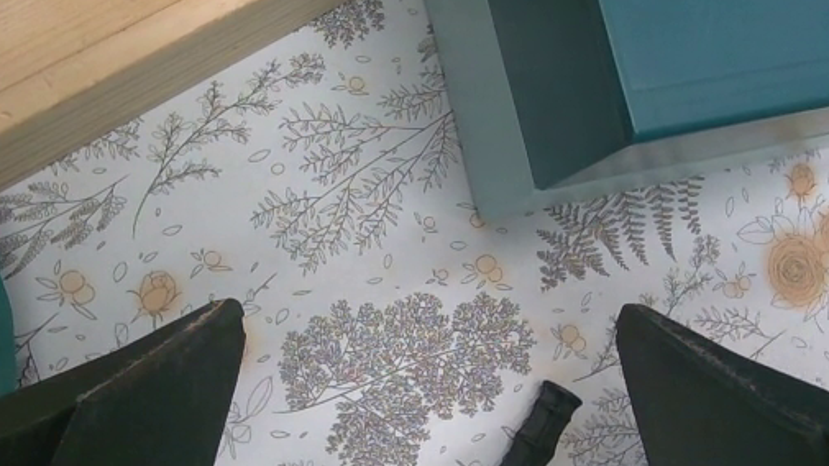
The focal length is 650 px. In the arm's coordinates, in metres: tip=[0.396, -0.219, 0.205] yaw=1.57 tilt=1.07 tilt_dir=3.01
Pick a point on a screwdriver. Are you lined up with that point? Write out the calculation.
Screwdriver: pixel (534, 447)
Spot straight below the gripper: (346, 339)
Offset right in the picture: about 0.094 m
Offset up in the picture: about -0.053 m
Picture right, in the arm's axes = (cos(yaw), sin(yaw)) = (cos(1.57), sin(1.57)) = (0.001, 1.000)
Picture up, in the arm's axes = (-sin(yaw), cos(yaw)) = (-1.000, 0.001)
Move = offset right * picture right + offset up * picture up = 0.094 * (0.001, 1.000) + (-0.053) * (-1.000, 0.001) = (0.053, 0.094) m
Target = tip + move = (0.396, -0.219) + (0.053, 0.094) = (0.449, -0.125) m
Distance to move = sqrt(0.053^2 + 0.094^2) = 0.108 m
Lined up (within 0.02 m)? 0.108 >= 0.02, so no
